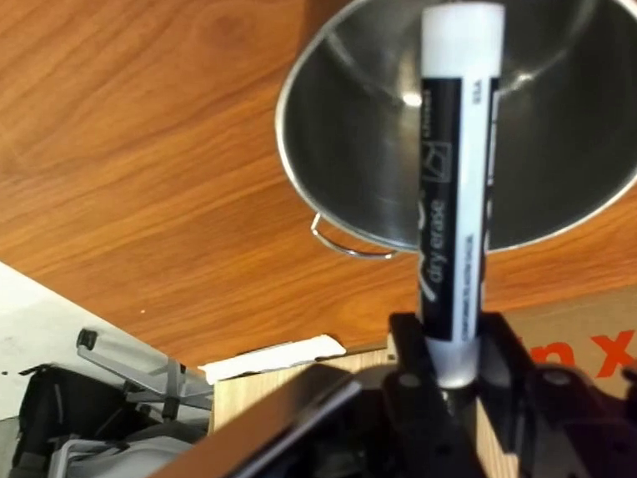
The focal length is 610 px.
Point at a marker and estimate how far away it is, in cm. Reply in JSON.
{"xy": [465, 23], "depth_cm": 12.5}
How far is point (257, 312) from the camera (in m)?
0.373
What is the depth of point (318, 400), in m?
0.116
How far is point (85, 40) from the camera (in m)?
0.219
